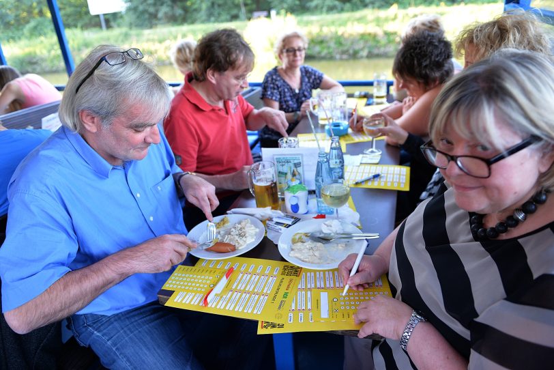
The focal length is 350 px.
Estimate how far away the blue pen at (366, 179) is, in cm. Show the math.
Edge pixels: (352, 184), (380, 174)
Real span across the view ~ 15.2 cm
Span in pixels = sqrt((380 - 352)**2 + (184 - 174)**2) = 30 px
Distance from the camera = focal length * real span / span in pixels = 350 * 15.2 / 30 = 177.3 cm
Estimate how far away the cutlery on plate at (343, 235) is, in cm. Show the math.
Edge pixels: (309, 235), (379, 236)
Real span across the view ~ 26.3 cm
Span in pixels = sqrt((379 - 309)**2 + (236 - 235)**2) = 70 px
Distance from the camera = focal length * real span / span in pixels = 350 * 26.3 / 70 = 131.5 cm
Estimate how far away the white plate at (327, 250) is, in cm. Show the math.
Edge pixels: (277, 244), (361, 244)
Real span across the view ~ 31.3 cm
Span in pixels = 361 - 277 = 84 px
Distance from the camera = focal length * real span / span in pixels = 350 * 31.3 / 84 = 130.4 cm
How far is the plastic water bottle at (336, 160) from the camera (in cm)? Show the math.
Edge pixels: (334, 135), (338, 180)
Real span across the view ~ 21.2 cm
Span in pixels = sqrt((338 - 334)**2 + (180 - 135)**2) = 45 px
Distance from the camera = focal length * real span / span in pixels = 350 * 21.2 / 45 = 164.9 cm
